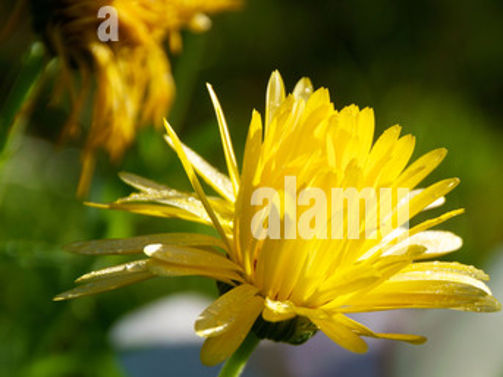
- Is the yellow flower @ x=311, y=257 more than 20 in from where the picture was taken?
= nope
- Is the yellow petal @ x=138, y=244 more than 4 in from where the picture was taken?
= yep
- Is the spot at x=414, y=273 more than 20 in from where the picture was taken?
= nope
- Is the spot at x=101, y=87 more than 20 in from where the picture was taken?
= nope
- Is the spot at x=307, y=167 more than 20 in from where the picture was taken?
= nope
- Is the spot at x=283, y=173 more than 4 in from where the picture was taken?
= yep
